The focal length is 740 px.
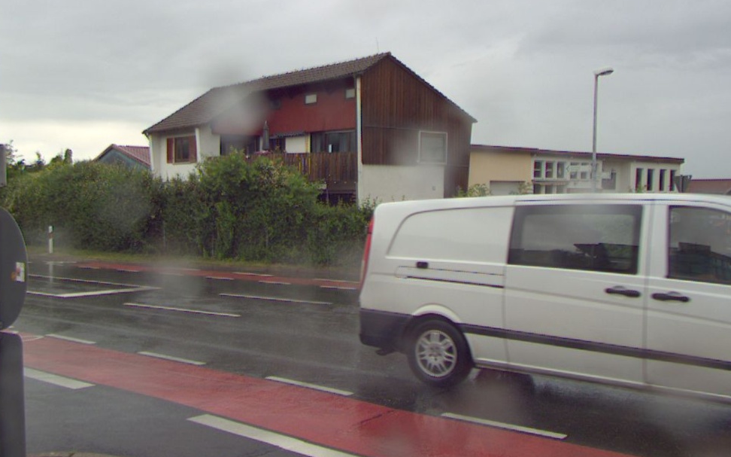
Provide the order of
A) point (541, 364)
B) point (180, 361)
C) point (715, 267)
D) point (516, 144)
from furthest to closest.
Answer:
1. point (516, 144)
2. point (180, 361)
3. point (541, 364)
4. point (715, 267)

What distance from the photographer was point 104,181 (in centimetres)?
2809

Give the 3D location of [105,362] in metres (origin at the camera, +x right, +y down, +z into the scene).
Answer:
(-2.75, 1.37, 7.54)

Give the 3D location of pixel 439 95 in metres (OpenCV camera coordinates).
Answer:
(3.36, -5.99, 35.92)

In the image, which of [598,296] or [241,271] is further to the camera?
[241,271]

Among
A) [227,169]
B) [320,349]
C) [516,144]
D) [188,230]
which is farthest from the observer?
[516,144]

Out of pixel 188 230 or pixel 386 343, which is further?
pixel 188 230

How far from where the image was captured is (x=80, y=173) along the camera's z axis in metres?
29.4

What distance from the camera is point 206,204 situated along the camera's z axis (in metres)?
26.2

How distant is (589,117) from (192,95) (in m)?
23.6

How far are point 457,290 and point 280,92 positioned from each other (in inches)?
1233

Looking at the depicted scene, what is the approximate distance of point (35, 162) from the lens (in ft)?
120

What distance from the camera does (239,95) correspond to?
37135 millimetres

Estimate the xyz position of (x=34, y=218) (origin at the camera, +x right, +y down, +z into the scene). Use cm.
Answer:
(-1470, -45, 3124)

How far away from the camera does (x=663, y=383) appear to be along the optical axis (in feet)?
21.0

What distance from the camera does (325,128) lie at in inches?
1526

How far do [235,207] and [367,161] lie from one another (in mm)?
8804

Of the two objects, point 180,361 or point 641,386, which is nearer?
point 641,386

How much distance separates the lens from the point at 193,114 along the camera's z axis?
37.0m

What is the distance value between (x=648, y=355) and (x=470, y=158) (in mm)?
32283

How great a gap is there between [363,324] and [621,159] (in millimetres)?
44447

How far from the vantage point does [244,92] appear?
37650mm

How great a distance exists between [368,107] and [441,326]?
1023 inches
